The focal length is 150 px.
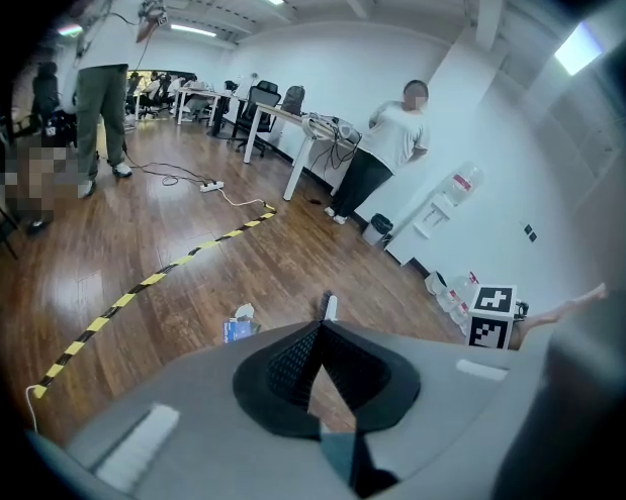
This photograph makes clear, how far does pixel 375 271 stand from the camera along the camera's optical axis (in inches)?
51.64

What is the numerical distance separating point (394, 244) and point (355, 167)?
0.95m

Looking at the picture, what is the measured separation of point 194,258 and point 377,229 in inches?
61.17

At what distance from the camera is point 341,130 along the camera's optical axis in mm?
1174

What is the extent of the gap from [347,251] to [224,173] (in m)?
1.47

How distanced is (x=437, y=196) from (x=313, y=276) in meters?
1.41

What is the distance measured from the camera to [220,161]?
150.7 cm

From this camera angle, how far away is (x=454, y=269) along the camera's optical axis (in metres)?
1.42

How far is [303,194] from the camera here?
1.74 m

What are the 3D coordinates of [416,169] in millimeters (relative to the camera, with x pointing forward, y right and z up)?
(1341, 1114, 879)

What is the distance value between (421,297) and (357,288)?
35.24 inches

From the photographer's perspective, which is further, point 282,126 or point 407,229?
point 282,126

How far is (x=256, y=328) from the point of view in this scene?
0.62 meters

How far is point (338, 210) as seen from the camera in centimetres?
160.8

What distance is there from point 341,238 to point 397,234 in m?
0.69

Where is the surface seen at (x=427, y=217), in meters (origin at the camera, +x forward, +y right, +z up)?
(1.314, 1.162, 0.329)

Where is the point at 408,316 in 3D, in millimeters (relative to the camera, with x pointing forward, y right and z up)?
(1084, 786, -559)

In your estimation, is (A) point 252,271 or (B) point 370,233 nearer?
(A) point 252,271

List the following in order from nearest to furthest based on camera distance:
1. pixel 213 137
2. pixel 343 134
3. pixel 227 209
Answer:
pixel 227 209, pixel 343 134, pixel 213 137

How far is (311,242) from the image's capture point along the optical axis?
1.20 m

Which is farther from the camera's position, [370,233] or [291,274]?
[370,233]

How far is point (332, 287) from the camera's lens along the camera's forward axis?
0.98 meters

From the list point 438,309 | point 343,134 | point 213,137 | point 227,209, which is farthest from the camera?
point 213,137
